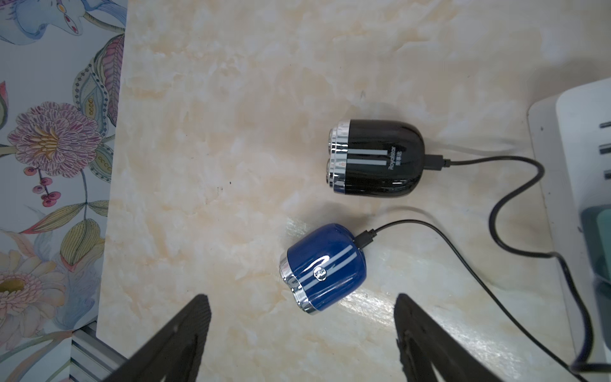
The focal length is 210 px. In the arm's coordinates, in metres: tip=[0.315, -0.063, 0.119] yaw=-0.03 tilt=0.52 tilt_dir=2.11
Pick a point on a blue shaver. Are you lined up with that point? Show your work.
Blue shaver: pixel (326, 267)
Where the gripper would land: (331, 251)
Error right in the image: about -0.004 m
Error up in the image: about -0.011 m
Image right, in the arm's axes = (cos(yaw), sin(yaw)) = (cos(-0.03), sin(-0.03)) = (1.000, -0.030)
Image up, in the arm's axes = (-sin(yaw), cos(yaw)) = (0.030, 1.000)
Move = error right * image right + error up * image up = -0.004 * (1.000, -0.030) + (-0.011) * (0.030, 1.000) = (-0.004, -0.011) m
Goal = tip + move = (0.315, -0.063) + (-0.004, -0.011) = (0.311, -0.074) m
Distance to move = sqrt((-0.004)^2 + (-0.011)^2) = 0.012 m
Lined up (within 0.02 m)? 0.012 < 0.02, so yes
